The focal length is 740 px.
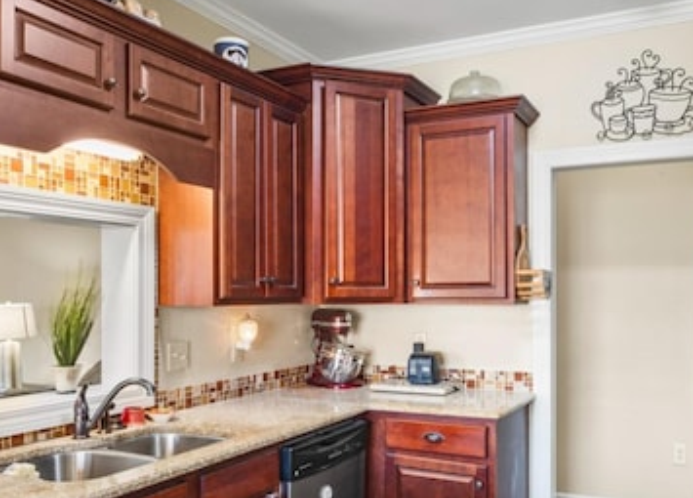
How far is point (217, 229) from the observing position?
2955 mm

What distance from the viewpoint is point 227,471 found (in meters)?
2.38

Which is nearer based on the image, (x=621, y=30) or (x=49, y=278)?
(x=49, y=278)

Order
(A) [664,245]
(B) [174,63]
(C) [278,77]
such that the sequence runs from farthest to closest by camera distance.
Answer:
(A) [664,245] → (C) [278,77] → (B) [174,63]

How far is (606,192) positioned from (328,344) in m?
2.00

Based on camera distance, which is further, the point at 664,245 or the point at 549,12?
the point at 664,245

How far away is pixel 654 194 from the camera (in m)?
4.60

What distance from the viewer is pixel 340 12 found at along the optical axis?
3.65 m

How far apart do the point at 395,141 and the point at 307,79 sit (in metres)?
0.52

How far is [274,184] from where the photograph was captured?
11.0ft

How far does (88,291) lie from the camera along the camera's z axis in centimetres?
294

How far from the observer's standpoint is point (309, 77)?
11.7 ft

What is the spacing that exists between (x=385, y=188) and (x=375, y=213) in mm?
139

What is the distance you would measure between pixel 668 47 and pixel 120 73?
2.57 meters

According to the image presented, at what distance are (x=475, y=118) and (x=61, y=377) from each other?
86.9 inches

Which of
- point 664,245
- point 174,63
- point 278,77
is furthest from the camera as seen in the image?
point 664,245

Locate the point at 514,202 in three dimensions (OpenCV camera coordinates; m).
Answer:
(0.79, -0.21, 3.60)

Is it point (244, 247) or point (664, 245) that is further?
point (664, 245)

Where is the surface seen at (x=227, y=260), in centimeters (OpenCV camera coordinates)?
(-48, 5, 299)

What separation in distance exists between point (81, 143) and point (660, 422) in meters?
3.71

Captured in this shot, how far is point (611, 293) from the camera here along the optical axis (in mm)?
4668

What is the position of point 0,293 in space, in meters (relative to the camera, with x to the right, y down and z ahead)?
(-1.34, 0.17, 2.81)

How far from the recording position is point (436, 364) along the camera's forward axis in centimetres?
384
